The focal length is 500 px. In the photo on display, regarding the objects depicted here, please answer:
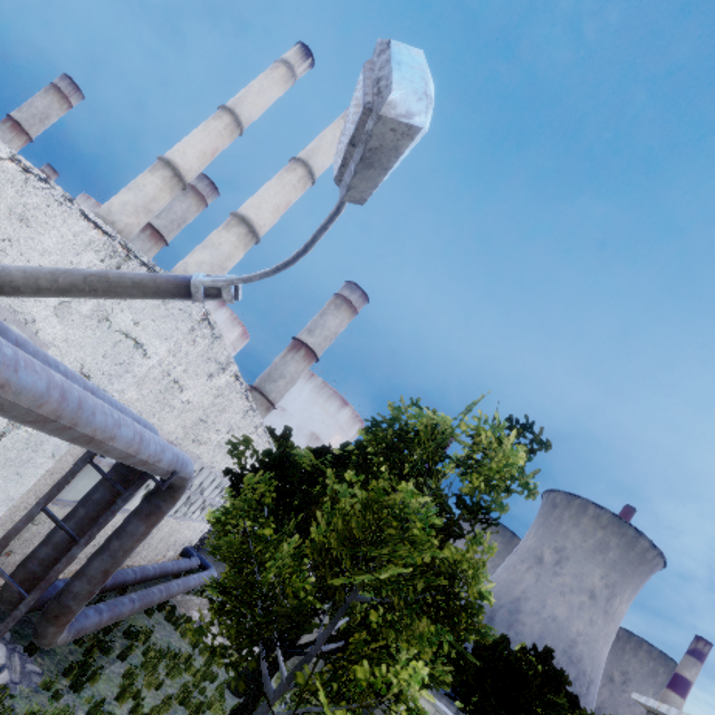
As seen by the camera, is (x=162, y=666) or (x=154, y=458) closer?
(x=154, y=458)

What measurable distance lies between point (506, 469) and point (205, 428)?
9.75 metres

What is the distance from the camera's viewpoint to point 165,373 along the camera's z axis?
426 inches

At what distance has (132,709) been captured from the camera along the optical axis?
424 inches

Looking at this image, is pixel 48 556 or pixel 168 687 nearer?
pixel 48 556

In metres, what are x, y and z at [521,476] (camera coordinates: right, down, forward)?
(3.02, 2.23, 9.24)

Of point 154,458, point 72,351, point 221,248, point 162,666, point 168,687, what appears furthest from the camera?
point 221,248

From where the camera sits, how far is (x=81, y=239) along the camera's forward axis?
11.0 m

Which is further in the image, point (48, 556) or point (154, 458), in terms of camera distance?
point (48, 556)

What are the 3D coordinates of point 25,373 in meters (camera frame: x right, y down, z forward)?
(-2.78, 0.13, 4.00)

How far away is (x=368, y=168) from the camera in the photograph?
2973mm

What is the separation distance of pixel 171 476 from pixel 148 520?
2021 millimetres

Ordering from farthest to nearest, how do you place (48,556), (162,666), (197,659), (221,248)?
(221,248) → (197,659) → (162,666) → (48,556)

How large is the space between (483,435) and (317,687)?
5.03 meters

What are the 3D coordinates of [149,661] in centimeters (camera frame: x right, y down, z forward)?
(-608, 889, 1364)

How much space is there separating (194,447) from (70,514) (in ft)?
20.7

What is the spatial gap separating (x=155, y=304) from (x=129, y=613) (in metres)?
8.57

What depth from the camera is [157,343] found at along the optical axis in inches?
404

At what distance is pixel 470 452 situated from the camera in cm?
1022

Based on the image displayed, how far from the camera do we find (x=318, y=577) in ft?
34.2

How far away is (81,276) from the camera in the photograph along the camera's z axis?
4.55 metres

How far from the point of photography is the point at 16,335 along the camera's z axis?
5.12m

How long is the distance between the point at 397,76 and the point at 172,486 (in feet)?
29.1
